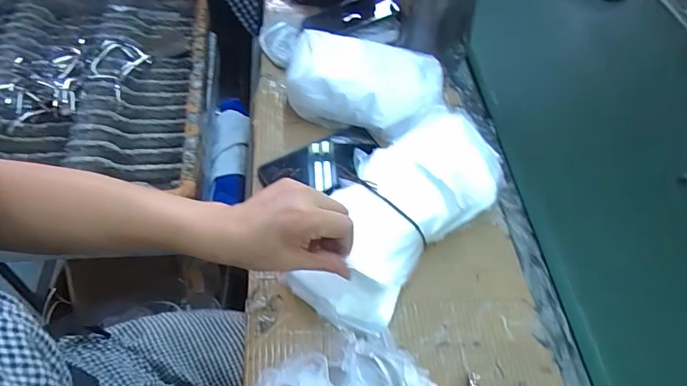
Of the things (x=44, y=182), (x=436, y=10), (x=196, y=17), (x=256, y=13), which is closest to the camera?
(x=44, y=182)

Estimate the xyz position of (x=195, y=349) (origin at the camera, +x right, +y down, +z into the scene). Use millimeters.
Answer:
(-167, 177, 477)

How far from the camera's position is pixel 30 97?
0.716 meters

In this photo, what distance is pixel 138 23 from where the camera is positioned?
2.865ft

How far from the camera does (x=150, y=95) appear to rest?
2.562ft

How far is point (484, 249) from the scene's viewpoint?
1.709 ft

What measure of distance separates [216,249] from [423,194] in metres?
0.244

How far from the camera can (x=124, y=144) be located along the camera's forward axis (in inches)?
27.87

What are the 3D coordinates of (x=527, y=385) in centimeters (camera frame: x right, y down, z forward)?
(18.7, 19.6, 43.1)

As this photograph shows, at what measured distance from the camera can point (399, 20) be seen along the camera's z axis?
2.376 ft

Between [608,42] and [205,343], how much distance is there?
0.934m

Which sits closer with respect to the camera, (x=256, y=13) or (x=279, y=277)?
(x=279, y=277)

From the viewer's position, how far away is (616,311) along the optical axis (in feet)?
2.205

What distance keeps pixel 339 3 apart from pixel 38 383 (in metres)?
0.700

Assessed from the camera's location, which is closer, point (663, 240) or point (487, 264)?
point (487, 264)

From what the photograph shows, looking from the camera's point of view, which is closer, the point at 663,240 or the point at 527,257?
the point at 527,257

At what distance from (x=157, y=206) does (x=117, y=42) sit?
60.3 centimetres

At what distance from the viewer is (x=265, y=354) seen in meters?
0.426

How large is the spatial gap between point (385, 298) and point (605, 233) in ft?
1.620

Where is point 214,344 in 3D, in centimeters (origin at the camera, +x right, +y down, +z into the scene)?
(-14.8, 17.4, 48.6)

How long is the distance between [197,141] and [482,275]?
487 millimetres

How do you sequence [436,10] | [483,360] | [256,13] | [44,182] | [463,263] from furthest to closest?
[256,13] > [436,10] > [463,263] > [483,360] > [44,182]

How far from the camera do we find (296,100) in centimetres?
58.6
